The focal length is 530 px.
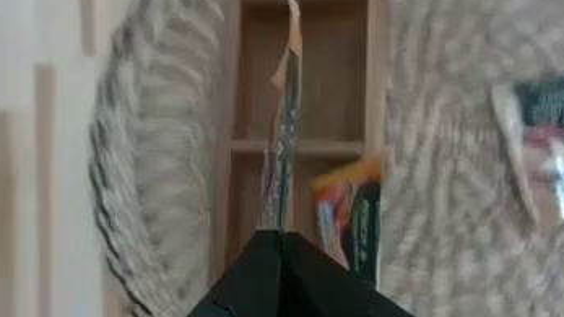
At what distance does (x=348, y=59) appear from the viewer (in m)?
0.295

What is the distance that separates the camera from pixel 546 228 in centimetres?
27.8

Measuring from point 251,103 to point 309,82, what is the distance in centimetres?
3.5

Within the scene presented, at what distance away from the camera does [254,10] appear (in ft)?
0.905

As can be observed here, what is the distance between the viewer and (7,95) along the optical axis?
33.5 centimetres

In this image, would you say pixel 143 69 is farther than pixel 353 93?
Yes

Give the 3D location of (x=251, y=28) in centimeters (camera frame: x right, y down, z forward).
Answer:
(-1.7, -7.0, 28.4)

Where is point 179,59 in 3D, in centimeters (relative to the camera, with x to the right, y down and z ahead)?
(-6.3, -6.1, 31.9)

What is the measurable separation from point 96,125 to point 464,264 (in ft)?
0.740

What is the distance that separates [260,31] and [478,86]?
121mm

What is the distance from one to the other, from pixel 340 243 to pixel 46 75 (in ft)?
0.726

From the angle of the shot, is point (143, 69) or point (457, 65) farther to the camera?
point (143, 69)

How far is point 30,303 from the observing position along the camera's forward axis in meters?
0.313

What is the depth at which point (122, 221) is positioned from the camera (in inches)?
12.14

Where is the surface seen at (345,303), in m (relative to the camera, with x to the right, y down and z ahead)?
(0.009, 0.020, 0.075)

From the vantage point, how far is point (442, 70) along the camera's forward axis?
0.297m

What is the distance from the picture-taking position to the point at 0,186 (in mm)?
326

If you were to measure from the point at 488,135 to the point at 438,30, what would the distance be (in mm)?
64

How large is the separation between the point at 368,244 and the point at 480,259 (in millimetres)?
83

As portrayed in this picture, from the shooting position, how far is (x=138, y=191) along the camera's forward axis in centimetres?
31.0

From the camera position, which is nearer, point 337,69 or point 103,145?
point 337,69
